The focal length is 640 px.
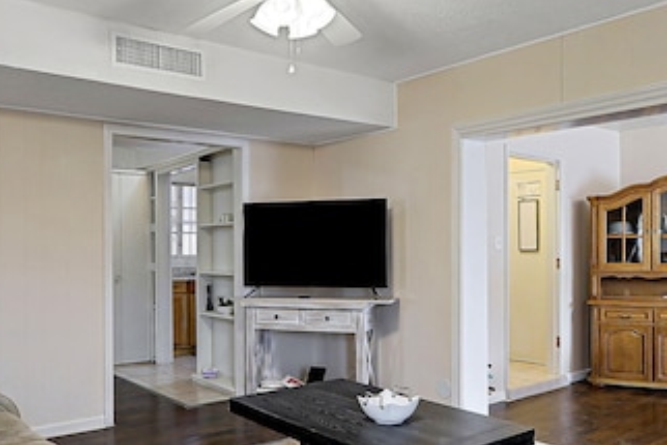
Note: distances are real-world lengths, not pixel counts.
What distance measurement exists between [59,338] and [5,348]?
327mm

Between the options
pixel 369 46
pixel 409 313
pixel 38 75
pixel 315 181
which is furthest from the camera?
pixel 315 181

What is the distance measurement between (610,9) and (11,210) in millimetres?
3635

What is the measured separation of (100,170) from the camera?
14.5 ft

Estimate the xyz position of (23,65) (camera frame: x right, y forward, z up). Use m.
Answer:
(-1.49, 3.14, 0.76)

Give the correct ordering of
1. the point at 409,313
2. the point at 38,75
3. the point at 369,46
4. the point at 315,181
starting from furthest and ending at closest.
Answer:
the point at 315,181
the point at 409,313
the point at 369,46
the point at 38,75

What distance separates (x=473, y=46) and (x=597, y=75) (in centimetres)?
77

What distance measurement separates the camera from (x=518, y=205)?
6.27 m

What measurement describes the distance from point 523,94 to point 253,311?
97.8 inches

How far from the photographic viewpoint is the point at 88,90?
3.56m

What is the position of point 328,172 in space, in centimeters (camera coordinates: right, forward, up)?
(-4, 542, 41)

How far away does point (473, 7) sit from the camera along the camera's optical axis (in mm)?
3259

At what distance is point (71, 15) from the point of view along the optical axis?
3279 millimetres

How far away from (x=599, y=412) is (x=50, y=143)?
425 centimetres

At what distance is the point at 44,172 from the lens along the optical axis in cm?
418

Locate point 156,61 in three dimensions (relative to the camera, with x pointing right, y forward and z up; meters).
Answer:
(-0.97, 3.56, 0.88)

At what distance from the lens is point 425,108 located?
4523mm

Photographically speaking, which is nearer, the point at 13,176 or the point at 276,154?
the point at 13,176

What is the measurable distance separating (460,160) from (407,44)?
2.89ft

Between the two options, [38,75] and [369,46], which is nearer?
[38,75]

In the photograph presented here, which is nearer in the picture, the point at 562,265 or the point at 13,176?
the point at 13,176

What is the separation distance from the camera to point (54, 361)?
13.7ft

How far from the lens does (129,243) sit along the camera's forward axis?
6.95 metres
